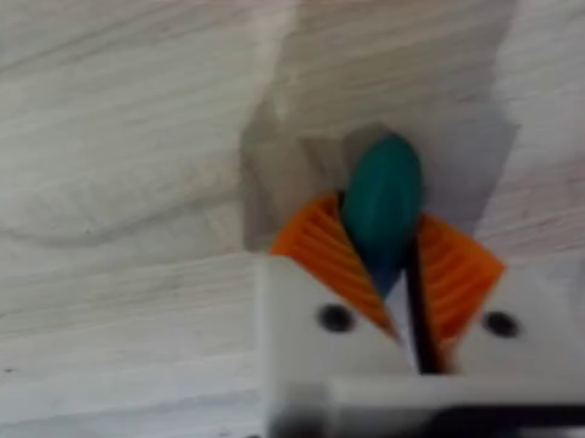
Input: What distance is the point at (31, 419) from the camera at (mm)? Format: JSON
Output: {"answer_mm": 264}
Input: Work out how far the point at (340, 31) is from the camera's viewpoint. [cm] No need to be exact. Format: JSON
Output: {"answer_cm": 15}
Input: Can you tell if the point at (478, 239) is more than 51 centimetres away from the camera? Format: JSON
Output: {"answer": false}
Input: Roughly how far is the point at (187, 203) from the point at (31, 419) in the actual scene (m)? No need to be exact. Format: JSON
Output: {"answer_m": 0.19}
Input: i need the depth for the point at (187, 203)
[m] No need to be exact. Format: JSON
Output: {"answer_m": 0.19}
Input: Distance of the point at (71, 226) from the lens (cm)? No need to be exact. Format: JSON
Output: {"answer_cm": 19}
